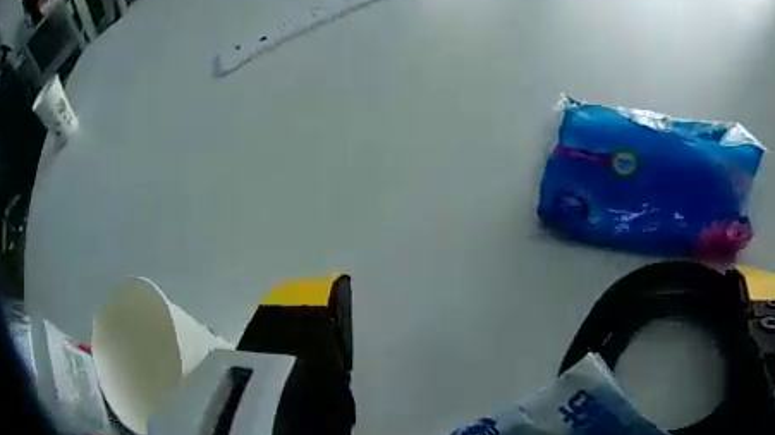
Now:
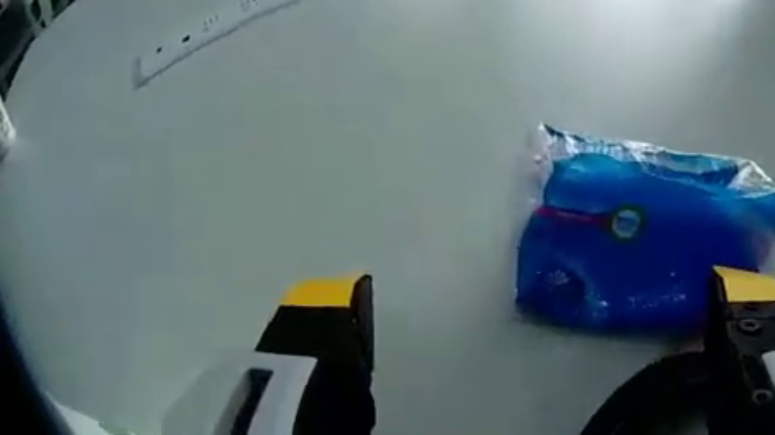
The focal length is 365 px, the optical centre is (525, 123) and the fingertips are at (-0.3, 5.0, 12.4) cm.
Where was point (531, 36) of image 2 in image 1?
[564, 32]
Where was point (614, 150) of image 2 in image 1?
[618, 109]
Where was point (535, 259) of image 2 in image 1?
[553, 186]
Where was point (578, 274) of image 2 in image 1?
[586, 199]
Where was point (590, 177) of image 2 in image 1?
[595, 124]
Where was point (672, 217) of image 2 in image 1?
[663, 160]
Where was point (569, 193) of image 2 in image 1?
[579, 136]
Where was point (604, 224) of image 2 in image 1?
[606, 162]
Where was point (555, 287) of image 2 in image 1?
[569, 208]
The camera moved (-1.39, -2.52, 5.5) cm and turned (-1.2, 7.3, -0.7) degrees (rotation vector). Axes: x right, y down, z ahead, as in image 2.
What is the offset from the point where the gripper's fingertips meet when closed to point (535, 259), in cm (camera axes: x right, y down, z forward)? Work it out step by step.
Match in image 1: (553, 186)
Lens distortion: too large to triangulate
Estimated depth ≈ 14.2 cm
Right of the camera ≈ 0.4 cm
Down from the camera ≈ 5.6 cm
Offset = (right, down, depth) - fingertips = (0.4, 5.6, 14.2) - (-0.3, 5.0, 12.4) = (0.7, 0.6, 1.8) cm
Between the fingers? no
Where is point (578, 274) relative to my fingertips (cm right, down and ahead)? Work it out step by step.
Match in image 1: (586, 199)
Lens distortion: too large to triangulate
Estimated depth ≈ 14.2 cm
Right of the camera ≈ 2.2 cm
Down from the camera ≈ 6.3 cm
Offset = (right, down, depth) - fingertips = (2.2, 6.3, 14.2) - (-0.3, 5.0, 12.4) = (2.5, 1.3, 1.8) cm
Between the fingers? no
